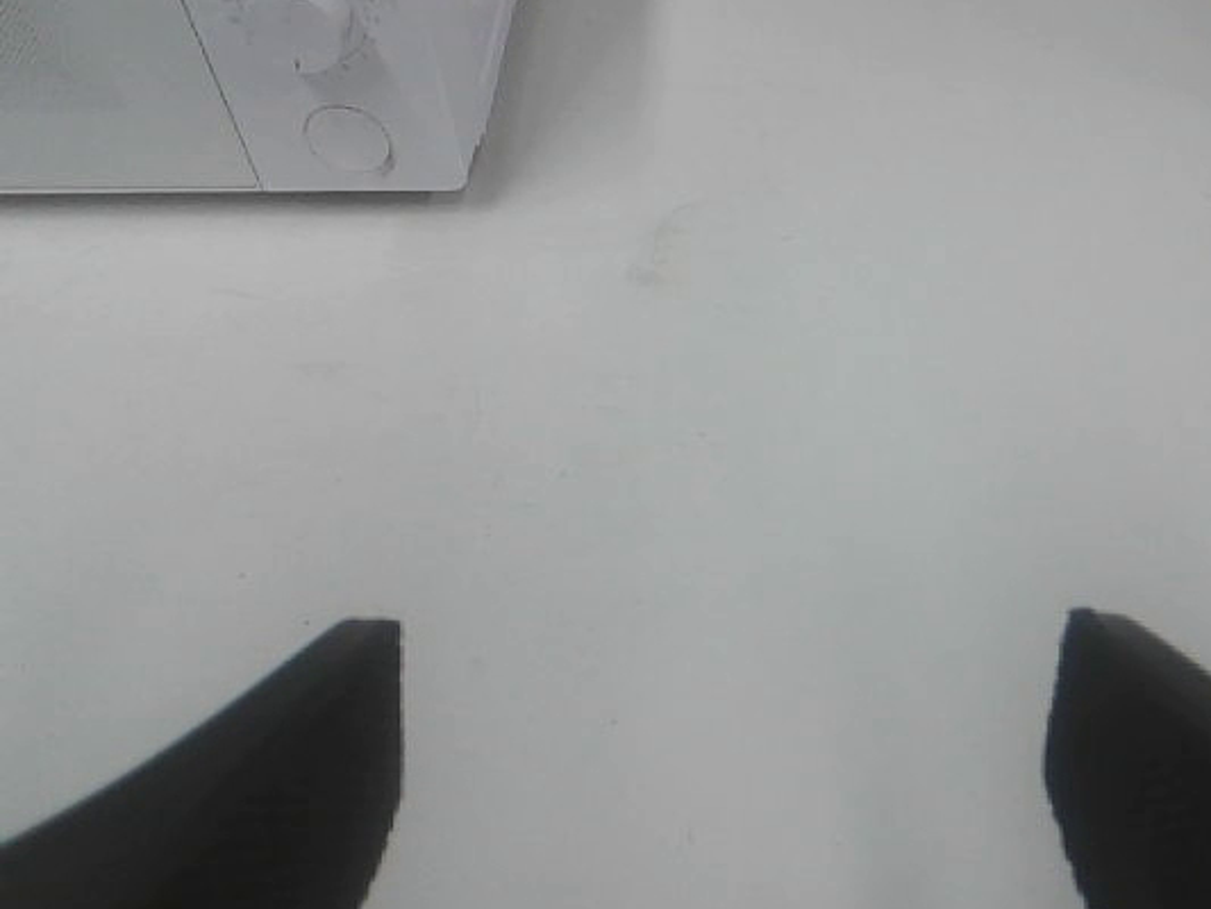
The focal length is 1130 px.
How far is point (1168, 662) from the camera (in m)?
0.105
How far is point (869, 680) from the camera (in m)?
0.378
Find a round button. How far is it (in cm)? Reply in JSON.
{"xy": [346, 135], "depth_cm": 49.2}
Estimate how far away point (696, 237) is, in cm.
51.8
